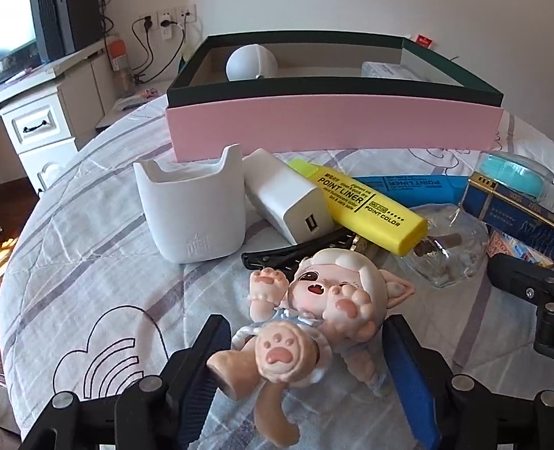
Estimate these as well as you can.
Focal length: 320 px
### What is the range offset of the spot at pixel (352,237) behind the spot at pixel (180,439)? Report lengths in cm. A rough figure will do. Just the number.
9

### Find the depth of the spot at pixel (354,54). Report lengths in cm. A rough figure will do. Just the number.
40

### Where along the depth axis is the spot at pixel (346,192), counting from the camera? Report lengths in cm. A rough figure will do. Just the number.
16

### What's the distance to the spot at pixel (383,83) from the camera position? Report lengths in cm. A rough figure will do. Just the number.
21

